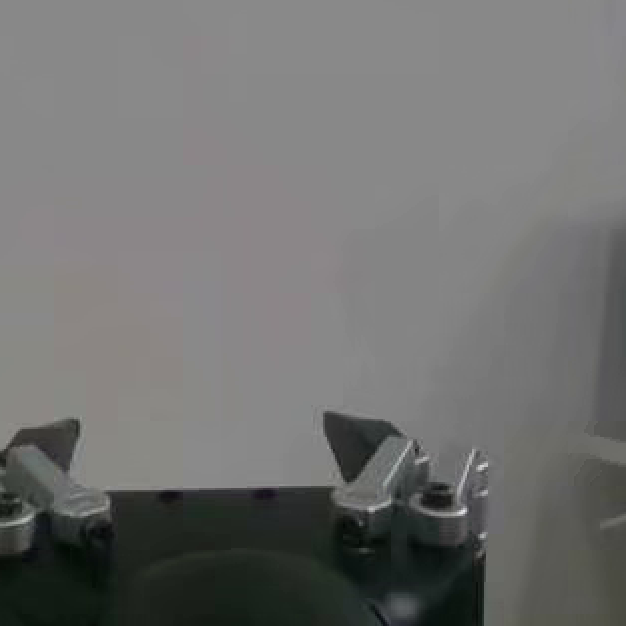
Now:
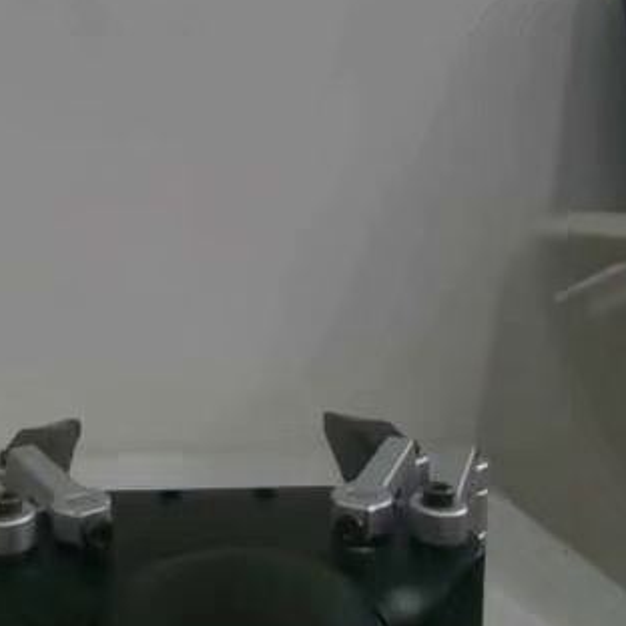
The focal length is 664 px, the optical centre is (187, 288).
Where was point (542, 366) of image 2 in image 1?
[582, 598]
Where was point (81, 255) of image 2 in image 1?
[122, 425]
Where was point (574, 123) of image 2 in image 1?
[613, 350]
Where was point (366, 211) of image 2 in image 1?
[404, 414]
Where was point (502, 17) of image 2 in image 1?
[542, 245]
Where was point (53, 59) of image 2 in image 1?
[123, 240]
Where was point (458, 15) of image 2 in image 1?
[500, 239]
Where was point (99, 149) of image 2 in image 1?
[154, 326]
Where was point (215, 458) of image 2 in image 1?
out of view
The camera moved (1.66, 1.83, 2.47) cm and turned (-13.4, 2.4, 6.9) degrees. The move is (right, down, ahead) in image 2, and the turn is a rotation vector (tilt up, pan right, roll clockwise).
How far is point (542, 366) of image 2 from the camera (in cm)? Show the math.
In image 1: (582, 598)
Lens distortion: too large to triangulate
Depth ≈ 67.5 cm
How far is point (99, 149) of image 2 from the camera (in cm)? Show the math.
In image 1: (154, 326)
Lens distortion: small
With the camera's turn undone = (154, 326) rotated by (13.4, -2.4, -6.9) degrees = (121, 175)
Parallax in y = 175 - 149 = 26 px
Pixels from centre = 175 - 288 = -113 px
Depth = (focal length × move down - pixels from centre × move ahead) / parallax = (664 × 1.83 - (-113) × 2.47) / 26 = (1215.12 - (-279.11)) / 26 = 1494.23 / 26 = 57.5 cm
